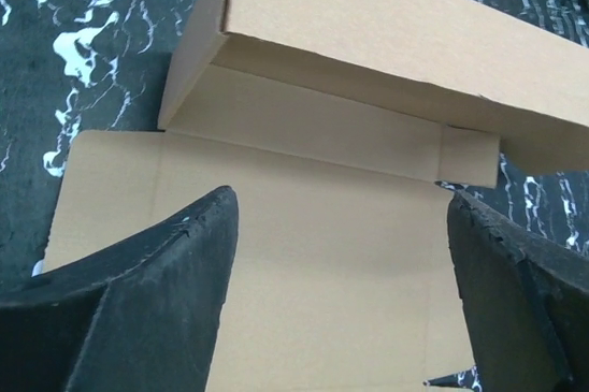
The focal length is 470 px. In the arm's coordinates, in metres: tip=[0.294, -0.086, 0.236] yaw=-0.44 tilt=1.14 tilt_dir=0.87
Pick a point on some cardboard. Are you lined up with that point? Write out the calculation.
Cardboard: at (317, 144)
Where the gripper would land if lowered straight down: (190, 213)
Offset right in the image ≈ 0.101 m
Offset up in the image ≈ 0.061 m
Image right, in the arm's axes = (cos(yaw), sin(yaw)) = (cos(-0.44), sin(-0.44)) = (0.905, -0.426)
Image up, in the arm's axes = (-sin(yaw), cos(yaw)) = (0.426, 0.905)
Move = offset right × image right + offset up × image up = 0.101 × (0.905, -0.426) + 0.061 × (0.426, 0.905) = (0.117, 0.012) m
New position = tip + move = (0.294, -0.086) + (0.117, 0.012) = (0.411, -0.074) m
Length of the move = √(0.117² + 0.012²) = 0.118 m
Lined up (within 0.02 m)? 0.118 ≥ 0.02, so no
